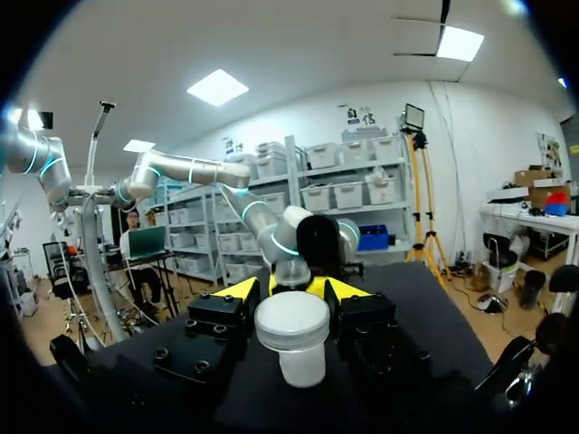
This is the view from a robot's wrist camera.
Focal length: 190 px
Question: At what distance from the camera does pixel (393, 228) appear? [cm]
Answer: Approximately 201.1 centimetres.

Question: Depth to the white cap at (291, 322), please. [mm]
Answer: Roughly 84 millimetres from the viewpoint.

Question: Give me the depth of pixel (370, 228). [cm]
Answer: It's about 194.7 centimetres away.

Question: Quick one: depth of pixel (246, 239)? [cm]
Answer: Close to 202.7 centimetres.

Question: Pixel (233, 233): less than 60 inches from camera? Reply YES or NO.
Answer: NO.

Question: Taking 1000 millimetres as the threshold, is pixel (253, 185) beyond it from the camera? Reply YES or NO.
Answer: YES.

